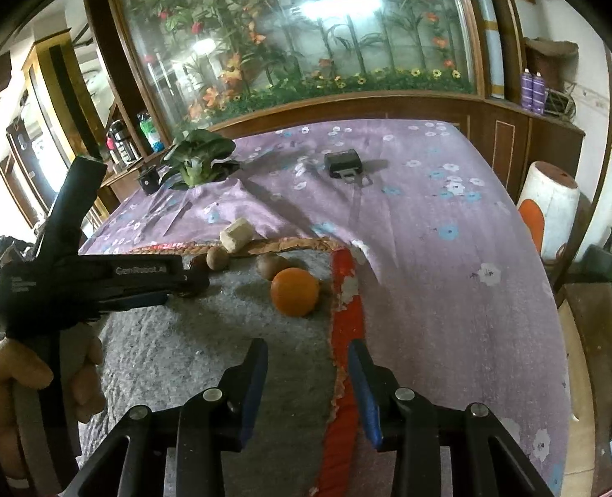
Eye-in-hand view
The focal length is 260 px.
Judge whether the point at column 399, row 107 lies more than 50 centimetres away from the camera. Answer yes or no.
Yes
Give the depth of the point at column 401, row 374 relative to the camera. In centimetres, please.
13 centimetres
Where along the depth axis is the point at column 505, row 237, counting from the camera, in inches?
7 inches
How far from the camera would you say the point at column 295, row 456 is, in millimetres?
107 millimetres
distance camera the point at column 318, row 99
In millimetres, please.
1110 millimetres
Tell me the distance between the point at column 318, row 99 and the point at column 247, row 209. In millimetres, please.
1070 millimetres
